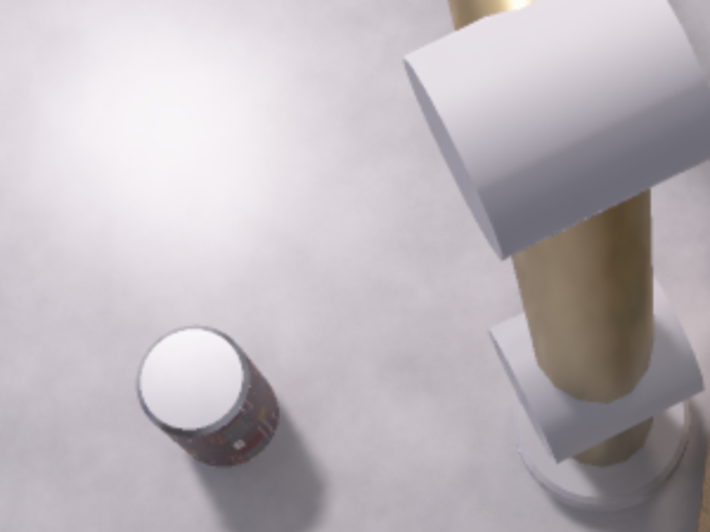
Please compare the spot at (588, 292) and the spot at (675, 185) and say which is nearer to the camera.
The spot at (588, 292).
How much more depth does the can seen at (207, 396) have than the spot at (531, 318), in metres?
~0.25 metres.
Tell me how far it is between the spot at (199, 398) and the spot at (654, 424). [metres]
~0.30 metres.
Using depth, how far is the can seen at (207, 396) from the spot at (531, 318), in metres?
~0.32 metres.
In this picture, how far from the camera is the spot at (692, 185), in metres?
~1.34 metres.
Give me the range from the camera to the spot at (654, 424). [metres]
~1.26 metres.
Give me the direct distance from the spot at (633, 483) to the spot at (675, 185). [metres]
~0.23 metres.
